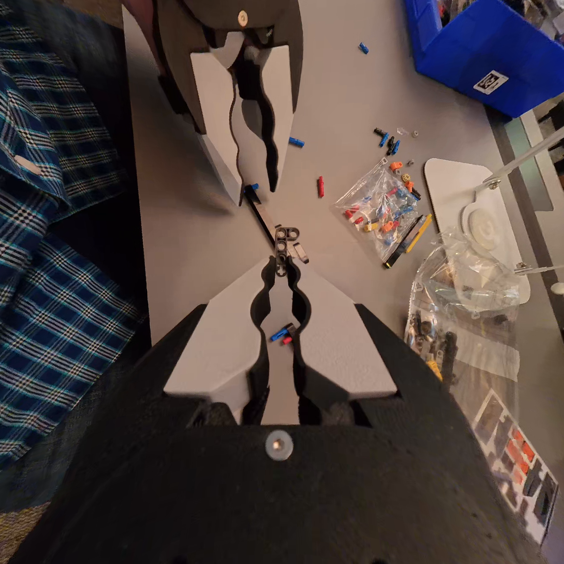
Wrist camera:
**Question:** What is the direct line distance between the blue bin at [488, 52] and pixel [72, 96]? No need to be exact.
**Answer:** approximately 54 cm

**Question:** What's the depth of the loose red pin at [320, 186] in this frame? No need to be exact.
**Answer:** approximately 26 cm

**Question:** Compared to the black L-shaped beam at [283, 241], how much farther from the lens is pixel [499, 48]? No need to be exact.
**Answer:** approximately 20 cm

